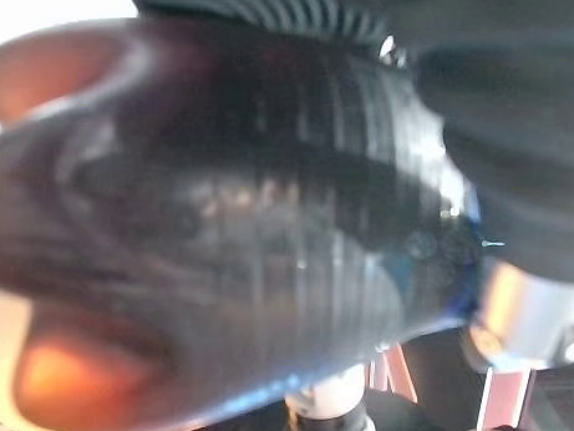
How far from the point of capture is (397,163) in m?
0.08

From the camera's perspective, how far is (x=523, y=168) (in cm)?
6.2

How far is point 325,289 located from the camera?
8.0cm

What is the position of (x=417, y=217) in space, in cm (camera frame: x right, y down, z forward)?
(3.0, 0.0, 8.6)

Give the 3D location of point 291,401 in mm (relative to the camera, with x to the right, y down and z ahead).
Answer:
(3, 133, 263)

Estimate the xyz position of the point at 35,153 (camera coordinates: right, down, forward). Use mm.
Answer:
(-43, -10, 74)

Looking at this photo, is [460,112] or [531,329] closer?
[460,112]

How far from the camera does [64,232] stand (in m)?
0.07

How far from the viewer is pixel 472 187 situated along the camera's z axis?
2.93 inches

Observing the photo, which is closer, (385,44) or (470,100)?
(470,100)

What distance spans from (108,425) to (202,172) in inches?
2.20

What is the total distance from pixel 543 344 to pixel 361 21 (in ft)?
0.29

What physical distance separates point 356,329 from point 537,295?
0.04 meters

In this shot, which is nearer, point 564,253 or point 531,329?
point 564,253

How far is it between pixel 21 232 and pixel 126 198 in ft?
0.07

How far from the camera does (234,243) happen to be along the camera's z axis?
0.244 ft

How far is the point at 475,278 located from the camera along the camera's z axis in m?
0.09

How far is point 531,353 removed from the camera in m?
0.10

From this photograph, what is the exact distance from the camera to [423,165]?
0.279ft

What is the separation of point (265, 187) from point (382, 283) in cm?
3.4

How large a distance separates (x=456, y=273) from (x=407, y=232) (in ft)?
0.06
